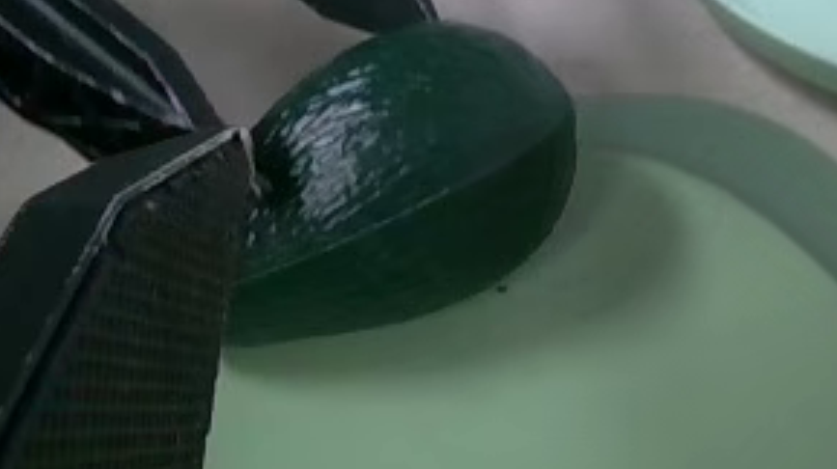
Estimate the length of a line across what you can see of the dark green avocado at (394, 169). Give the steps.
Actual span ≈ 5.5 cm
Endpoints: (377, 39), (414, 318)
Span in the image = √((414 − 377)² + (318 − 39)²) = 281 px
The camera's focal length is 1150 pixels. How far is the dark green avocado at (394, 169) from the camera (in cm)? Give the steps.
Depth = focal length × actual span ÷ span in the image = 1150 × 5.5 ÷ 281 = 22.5 cm
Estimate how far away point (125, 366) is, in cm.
7.2
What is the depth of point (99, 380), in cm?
6.8
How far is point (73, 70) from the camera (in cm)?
19.6
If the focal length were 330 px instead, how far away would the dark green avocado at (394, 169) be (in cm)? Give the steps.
Depth = focal length × actual span ÷ span in the image = 330 × 5.5 ÷ 281 = 6.5 cm
